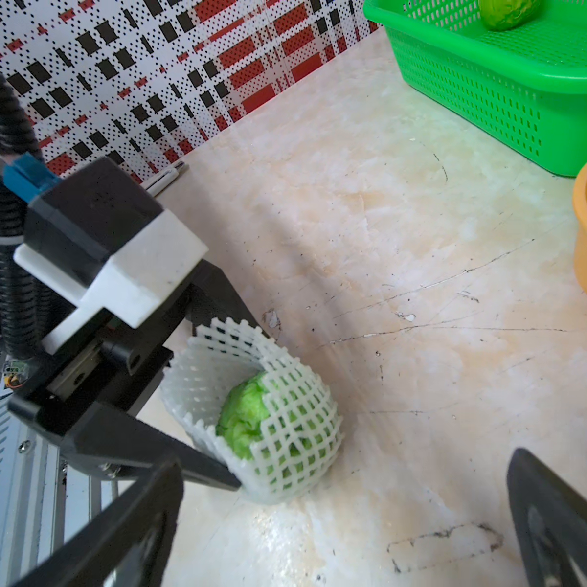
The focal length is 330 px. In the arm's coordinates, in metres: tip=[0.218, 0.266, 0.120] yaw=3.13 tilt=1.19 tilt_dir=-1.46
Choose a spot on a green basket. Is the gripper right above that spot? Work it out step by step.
Green basket: pixel (557, 84)
Where the gripper would land: (399, 530)
Offset right in the picture ≈ 0.134 m
Offset up in the picture ≈ 0.196 m
Picture right, in the arm's axes = (cos(yaw), sin(yaw)) = (cos(3.13), sin(3.13)) = (-1.000, 0.012)
Picture up, in the arm's axes = (-sin(yaw), cos(yaw)) = (-0.012, -1.000)
Move = offset right × picture right + offset up × picture up = 0.134 × (-1.000, 0.012) + 0.196 × (-0.012, -1.000) = (-0.136, -0.194) m
New position = tip + move = (0.218, 0.266) + (-0.136, -0.194) = (0.082, 0.072) m
Distance to move = √((-0.136)² + (-0.194)²) = 0.237 m
Lined up (within 0.02 m)? 0.237 ≥ 0.02, so no
